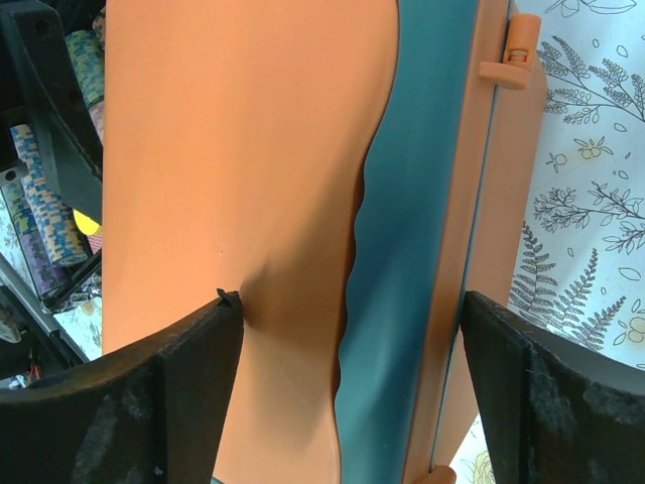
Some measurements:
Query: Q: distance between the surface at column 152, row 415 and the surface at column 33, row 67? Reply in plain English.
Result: That's roughly 201 millimetres.
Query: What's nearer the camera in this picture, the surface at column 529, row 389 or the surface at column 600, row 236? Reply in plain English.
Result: The surface at column 529, row 389 is the nearer one.
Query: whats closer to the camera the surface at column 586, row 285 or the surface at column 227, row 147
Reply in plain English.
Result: Pretty sure it's the surface at column 227, row 147.
